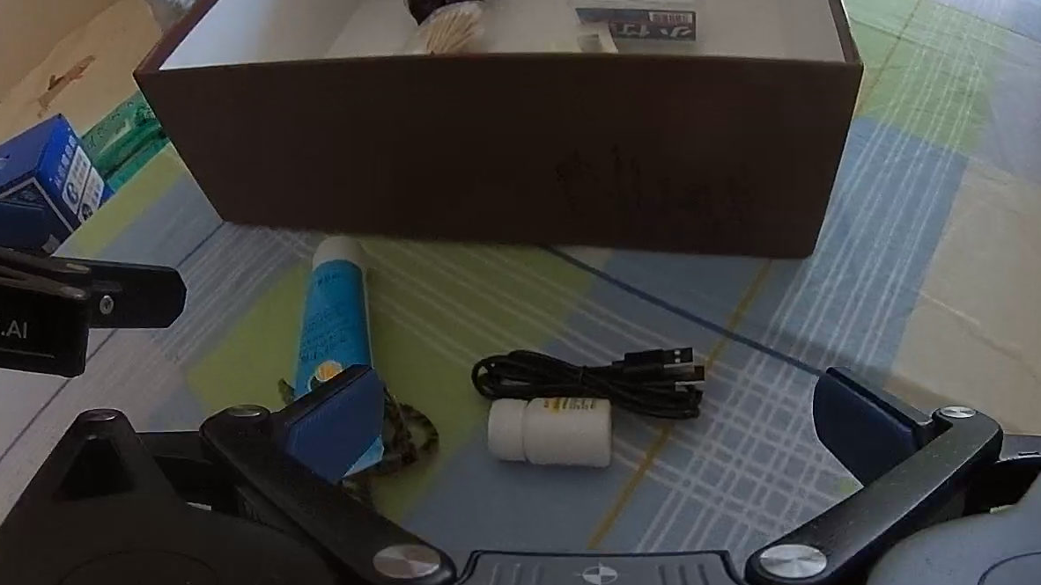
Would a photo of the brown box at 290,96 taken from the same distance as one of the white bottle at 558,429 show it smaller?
no

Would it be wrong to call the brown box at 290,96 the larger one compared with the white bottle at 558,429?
no

